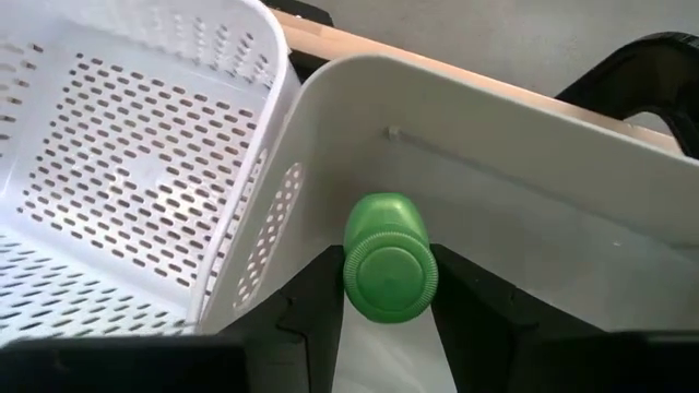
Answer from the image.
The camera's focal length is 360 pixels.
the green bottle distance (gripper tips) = 2 cm
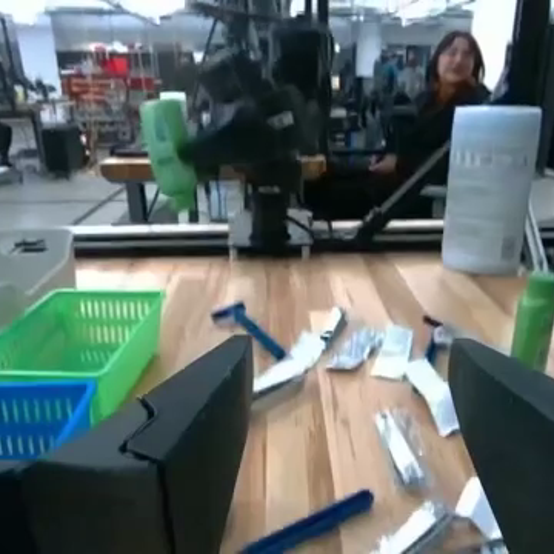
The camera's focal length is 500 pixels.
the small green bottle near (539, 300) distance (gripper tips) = 34 cm
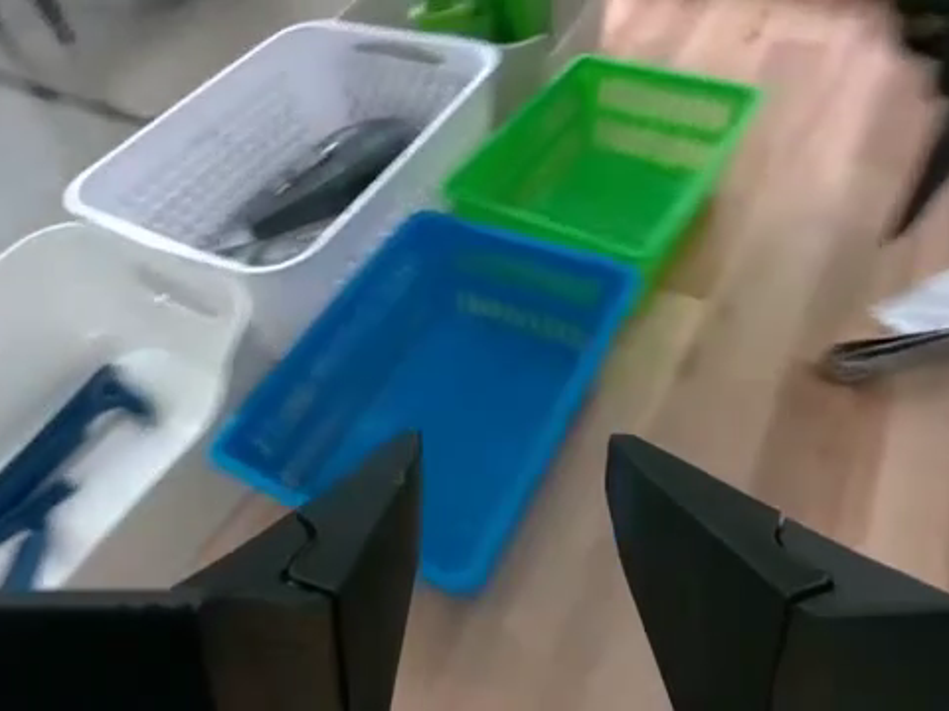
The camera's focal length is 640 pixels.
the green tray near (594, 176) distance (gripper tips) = 32 cm
